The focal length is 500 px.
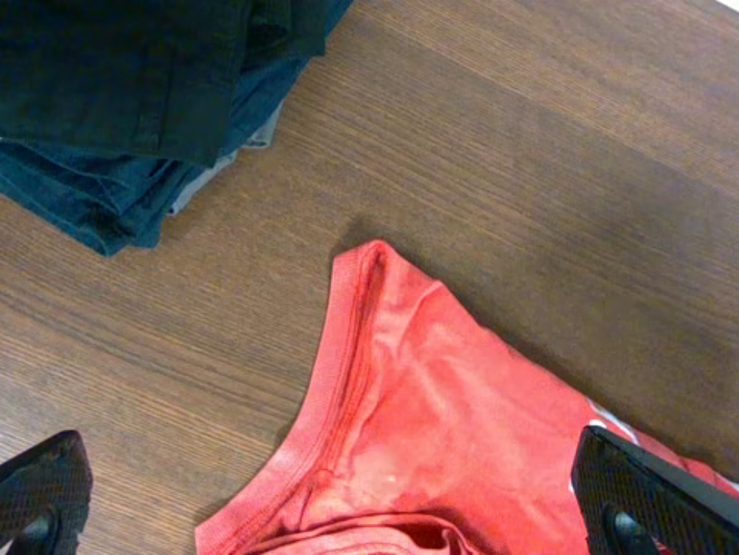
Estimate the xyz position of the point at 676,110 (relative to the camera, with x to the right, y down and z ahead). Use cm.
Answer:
(22.7, -12.4, 38.5)

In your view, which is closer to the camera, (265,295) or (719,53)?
(265,295)

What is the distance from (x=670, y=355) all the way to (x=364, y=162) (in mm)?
249

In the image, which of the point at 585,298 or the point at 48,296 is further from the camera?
the point at 585,298

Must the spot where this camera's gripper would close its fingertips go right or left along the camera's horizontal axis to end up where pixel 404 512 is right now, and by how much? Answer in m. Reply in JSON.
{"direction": "right", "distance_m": 0.028}

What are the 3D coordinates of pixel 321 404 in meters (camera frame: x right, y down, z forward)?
(-0.030, 0.076, 0.297)

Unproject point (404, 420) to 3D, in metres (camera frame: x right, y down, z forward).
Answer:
(0.020, 0.086, 0.303)

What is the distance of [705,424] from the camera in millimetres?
356

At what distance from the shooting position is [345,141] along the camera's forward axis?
0.327m

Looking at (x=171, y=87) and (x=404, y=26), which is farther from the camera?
(x=404, y=26)

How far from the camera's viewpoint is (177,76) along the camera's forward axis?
0.239m

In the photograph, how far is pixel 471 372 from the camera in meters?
0.310

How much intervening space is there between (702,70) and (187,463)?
1.506 feet

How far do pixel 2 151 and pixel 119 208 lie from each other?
7.3cm

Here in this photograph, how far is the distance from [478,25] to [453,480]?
30.7cm

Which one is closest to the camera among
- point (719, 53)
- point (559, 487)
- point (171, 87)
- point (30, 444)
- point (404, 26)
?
point (171, 87)

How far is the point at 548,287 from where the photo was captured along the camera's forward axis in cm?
34.4

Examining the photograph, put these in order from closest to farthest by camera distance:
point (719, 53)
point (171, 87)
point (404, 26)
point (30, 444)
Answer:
1. point (171, 87)
2. point (30, 444)
3. point (404, 26)
4. point (719, 53)

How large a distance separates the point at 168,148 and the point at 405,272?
15.3cm

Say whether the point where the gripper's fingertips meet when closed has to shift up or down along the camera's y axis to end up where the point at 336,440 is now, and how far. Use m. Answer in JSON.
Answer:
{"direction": "down", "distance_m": 0.062}

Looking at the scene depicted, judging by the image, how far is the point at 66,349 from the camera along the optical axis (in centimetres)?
27.5

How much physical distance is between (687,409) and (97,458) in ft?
1.248

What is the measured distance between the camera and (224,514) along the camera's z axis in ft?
0.916

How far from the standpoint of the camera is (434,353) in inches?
12.11

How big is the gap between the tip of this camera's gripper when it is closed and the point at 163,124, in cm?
20.3

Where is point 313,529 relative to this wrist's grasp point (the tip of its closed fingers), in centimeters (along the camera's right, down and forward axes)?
(-2.5, 11.1, 19.1)

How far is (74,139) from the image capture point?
9.29 inches
